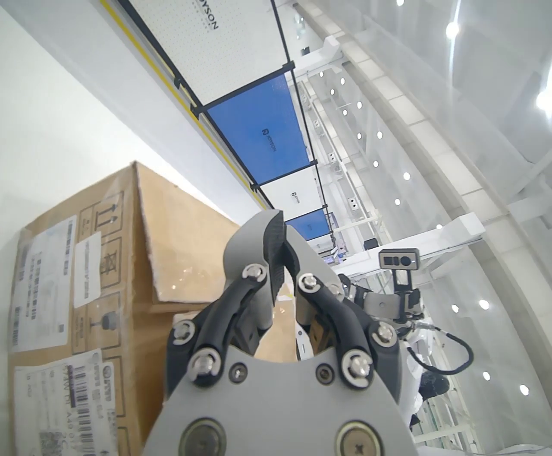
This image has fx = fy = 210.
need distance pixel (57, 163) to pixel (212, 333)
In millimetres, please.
approx 329 millimetres
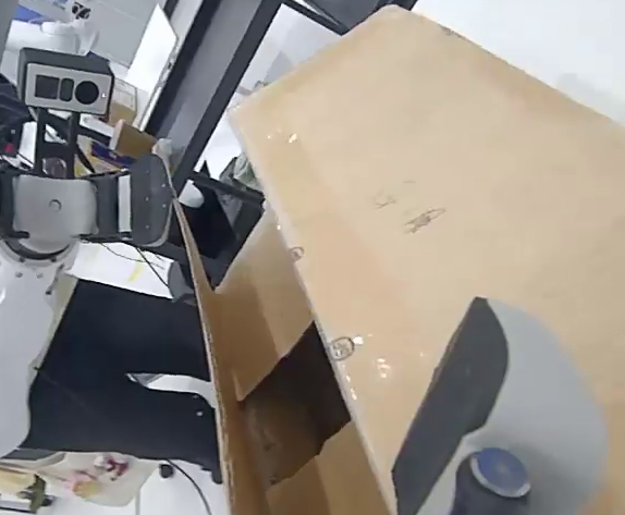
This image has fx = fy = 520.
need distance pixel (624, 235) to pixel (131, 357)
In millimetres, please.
approx 691 millimetres
